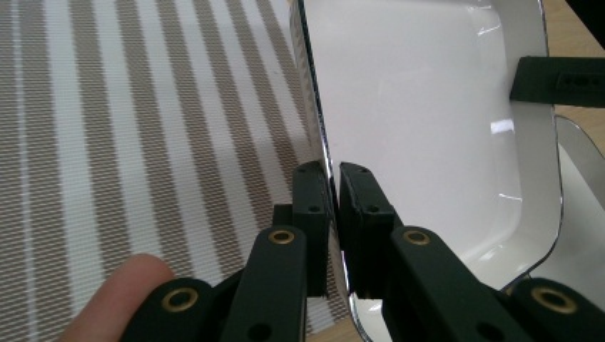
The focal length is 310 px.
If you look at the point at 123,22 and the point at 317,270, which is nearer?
the point at 317,270

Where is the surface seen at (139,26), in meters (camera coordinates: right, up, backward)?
(-0.096, 0.086, -0.181)

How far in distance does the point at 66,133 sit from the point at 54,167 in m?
0.018

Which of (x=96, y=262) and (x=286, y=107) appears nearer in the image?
(x=96, y=262)

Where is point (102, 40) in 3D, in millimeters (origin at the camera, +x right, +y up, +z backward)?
(-110, 72, -169)

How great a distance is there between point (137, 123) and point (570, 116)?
0.401 metres

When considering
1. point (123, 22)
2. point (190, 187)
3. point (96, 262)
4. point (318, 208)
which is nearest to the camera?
point (318, 208)

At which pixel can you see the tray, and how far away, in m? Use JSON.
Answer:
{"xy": [428, 107], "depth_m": 0.161}

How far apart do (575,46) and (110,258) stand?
55.5 centimetres

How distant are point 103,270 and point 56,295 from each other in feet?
0.055

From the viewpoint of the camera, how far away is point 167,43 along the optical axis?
18.3 centimetres

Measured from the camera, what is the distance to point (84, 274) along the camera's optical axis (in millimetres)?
124

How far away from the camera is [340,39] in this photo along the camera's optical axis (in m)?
0.135

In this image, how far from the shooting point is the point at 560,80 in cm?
15.7

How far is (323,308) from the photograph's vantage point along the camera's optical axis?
152mm

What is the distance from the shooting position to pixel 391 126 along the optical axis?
0.146m

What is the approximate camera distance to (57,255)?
12.4 cm

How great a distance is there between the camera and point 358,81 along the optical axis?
0.452 ft
